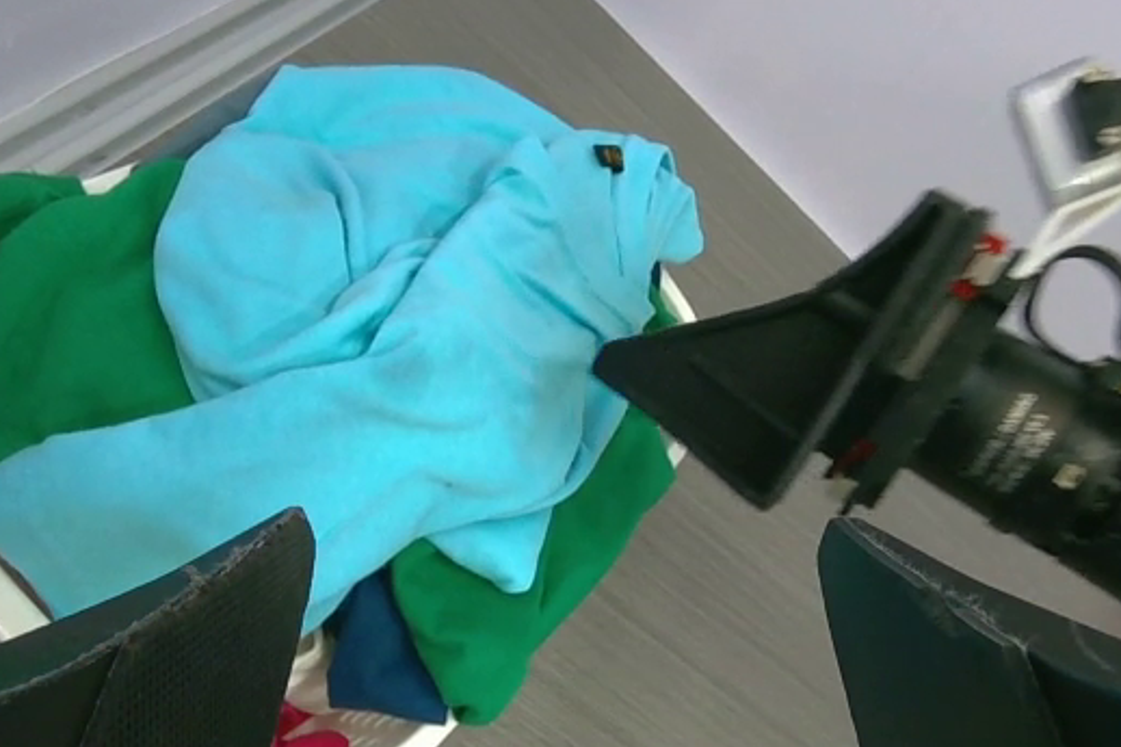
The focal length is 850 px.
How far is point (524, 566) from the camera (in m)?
0.317
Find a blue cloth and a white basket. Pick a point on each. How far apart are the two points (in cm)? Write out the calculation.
Blue cloth: at (401, 263), depth ≈ 30.4 cm
White basket: at (390, 745), depth ≈ 29.5 cm
Gap in the image plane ≈ 17.0 cm
Depth gap = 30.4 - 29.5 = 0.9 cm
Total distance = sqrt(gap in the image plane^2 + depth gap^2) = sqrt(17.0^2 + 0.9^2) = 17.0 cm
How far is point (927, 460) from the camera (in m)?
0.270
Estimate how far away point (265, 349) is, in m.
0.264
